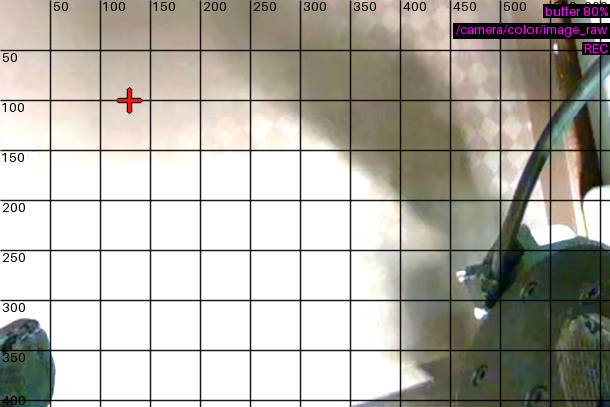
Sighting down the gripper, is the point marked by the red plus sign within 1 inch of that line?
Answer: no
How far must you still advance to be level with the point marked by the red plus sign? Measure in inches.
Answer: 7.3
